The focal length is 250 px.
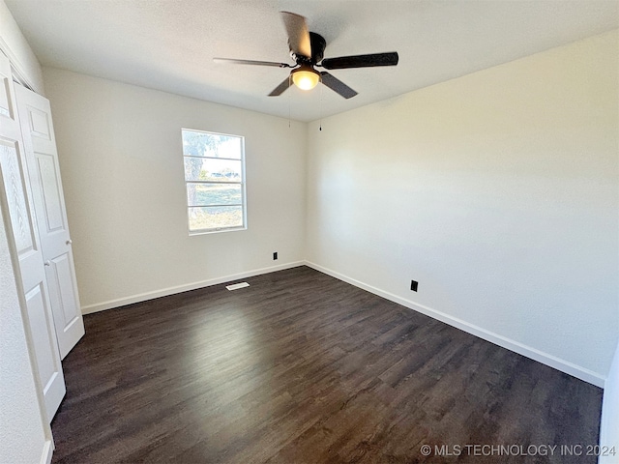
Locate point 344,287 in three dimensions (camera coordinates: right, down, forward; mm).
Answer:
(527, 830, 3725)

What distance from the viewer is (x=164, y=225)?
126 inches

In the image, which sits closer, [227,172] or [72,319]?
[72,319]

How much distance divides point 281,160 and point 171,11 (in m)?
2.62

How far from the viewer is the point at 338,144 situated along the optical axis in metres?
3.84

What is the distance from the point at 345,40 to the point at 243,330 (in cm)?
272

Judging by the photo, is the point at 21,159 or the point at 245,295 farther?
the point at 245,295

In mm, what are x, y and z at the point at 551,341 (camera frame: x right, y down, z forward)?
(2055, 931, 2115)

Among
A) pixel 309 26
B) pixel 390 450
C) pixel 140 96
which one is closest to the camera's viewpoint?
pixel 390 450

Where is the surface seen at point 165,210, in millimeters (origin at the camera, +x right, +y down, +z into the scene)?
(-1828, -277, 3174)

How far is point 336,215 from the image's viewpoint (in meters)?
4.04

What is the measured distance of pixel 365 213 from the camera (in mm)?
3561

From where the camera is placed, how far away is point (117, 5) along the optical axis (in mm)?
1542

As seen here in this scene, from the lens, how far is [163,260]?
128 inches

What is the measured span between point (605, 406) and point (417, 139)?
2.62 m

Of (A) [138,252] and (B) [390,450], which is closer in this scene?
(B) [390,450]

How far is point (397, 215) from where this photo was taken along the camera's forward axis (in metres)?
3.16

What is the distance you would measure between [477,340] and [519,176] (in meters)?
1.60

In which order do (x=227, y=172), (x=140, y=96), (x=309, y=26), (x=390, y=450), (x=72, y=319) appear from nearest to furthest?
(x=390, y=450) < (x=309, y=26) < (x=72, y=319) < (x=140, y=96) < (x=227, y=172)

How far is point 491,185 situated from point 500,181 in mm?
73

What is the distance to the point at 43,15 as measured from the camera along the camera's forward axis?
5.44 ft

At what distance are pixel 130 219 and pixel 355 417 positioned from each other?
307 centimetres

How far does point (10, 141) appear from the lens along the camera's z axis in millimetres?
1413
